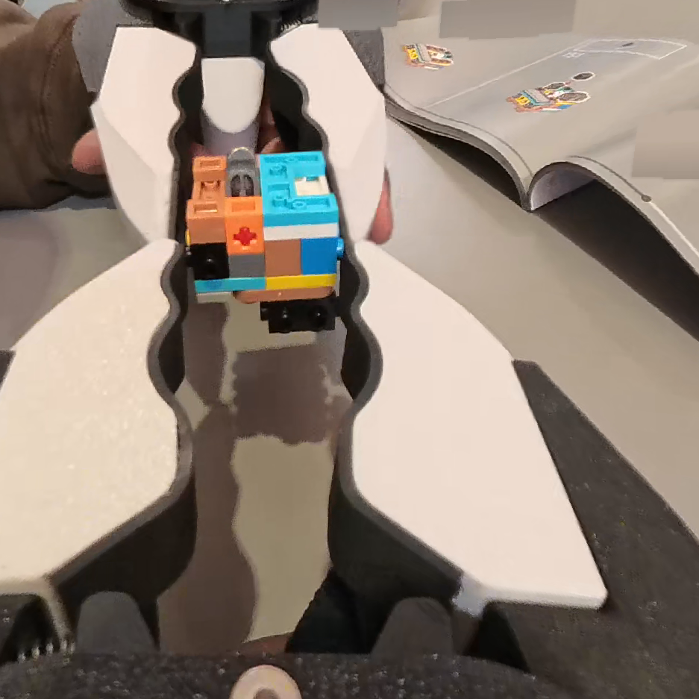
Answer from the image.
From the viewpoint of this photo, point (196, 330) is 0.252 m away.
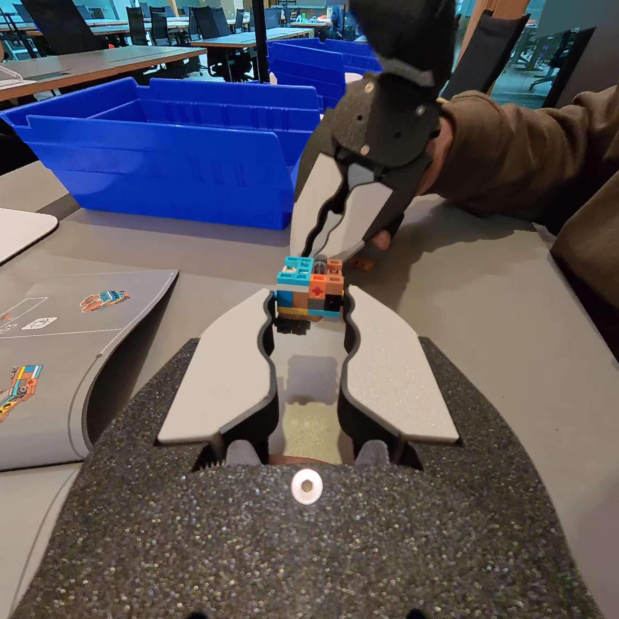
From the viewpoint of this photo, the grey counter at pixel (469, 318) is 0.223 m away.
